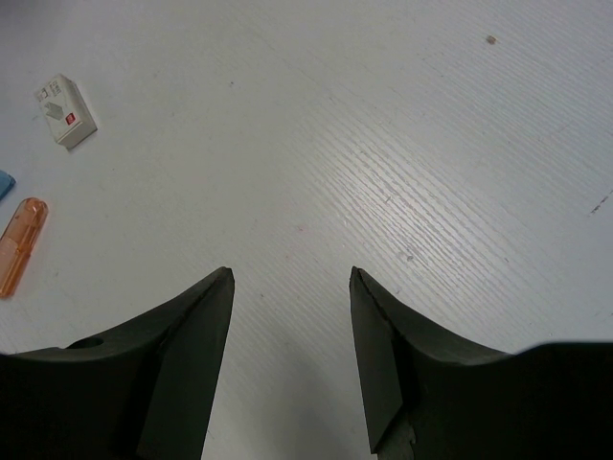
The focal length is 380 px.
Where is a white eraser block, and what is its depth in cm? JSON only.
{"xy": [71, 124], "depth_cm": 30.1}
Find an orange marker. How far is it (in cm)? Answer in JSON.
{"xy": [17, 240], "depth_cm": 30.3}
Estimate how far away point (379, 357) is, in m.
0.091
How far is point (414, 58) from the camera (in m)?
0.262
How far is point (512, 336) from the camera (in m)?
0.222
